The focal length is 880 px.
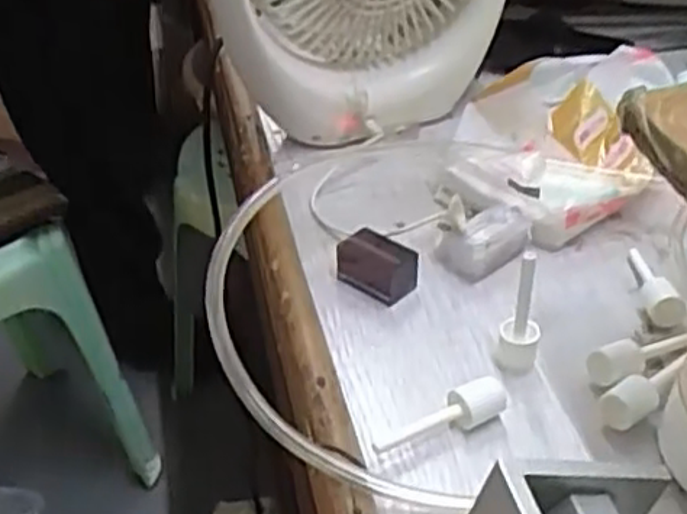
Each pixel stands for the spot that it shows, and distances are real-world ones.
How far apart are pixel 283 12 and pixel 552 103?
0.18 meters

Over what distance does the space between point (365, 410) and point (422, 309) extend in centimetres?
7.5

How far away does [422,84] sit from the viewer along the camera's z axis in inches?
23.96

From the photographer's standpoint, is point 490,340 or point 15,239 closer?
point 490,340

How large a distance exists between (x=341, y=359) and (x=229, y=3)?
0.26 m

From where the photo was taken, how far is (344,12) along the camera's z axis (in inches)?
22.10

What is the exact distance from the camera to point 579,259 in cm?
49.2

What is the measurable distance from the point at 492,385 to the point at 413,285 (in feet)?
0.31

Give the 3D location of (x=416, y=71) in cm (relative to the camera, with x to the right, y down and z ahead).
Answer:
(5.1, -12.8, 60.9)

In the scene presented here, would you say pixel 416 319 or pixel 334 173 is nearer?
pixel 416 319

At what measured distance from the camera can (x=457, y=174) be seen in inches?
20.72

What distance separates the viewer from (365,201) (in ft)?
1.86

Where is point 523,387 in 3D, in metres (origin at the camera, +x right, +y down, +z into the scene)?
(0.087, 0.063, 0.419)

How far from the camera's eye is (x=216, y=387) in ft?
4.57

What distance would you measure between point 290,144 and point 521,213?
0.19 m

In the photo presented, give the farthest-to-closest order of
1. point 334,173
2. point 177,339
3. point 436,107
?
point 177,339 > point 436,107 > point 334,173

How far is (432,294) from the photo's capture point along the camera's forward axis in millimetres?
472

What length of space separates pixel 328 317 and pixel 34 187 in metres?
0.69

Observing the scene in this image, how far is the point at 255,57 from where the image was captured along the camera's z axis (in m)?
0.57

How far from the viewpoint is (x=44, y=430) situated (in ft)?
5.07

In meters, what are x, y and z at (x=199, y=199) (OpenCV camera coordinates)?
(-0.185, -0.075, 1.142)

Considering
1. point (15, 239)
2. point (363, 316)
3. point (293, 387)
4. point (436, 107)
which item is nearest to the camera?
point (293, 387)

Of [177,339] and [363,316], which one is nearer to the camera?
[363,316]
